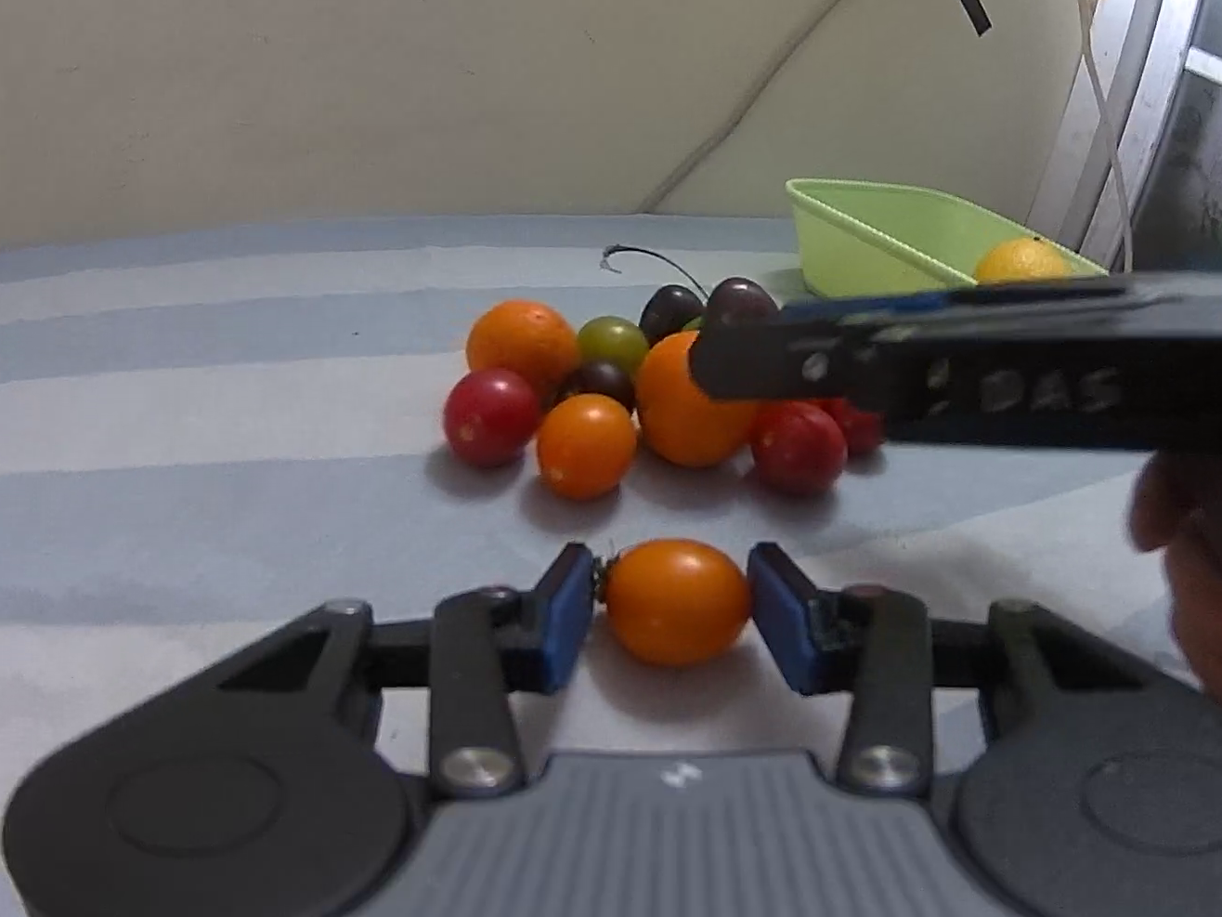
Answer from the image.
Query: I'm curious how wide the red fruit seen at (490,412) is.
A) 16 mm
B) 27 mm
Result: B
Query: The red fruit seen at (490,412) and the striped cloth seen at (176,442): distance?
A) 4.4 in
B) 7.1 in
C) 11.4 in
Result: A
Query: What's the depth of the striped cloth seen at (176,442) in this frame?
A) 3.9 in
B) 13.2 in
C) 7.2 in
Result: C
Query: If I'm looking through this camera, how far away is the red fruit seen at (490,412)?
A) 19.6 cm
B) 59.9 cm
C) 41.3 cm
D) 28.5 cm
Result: A
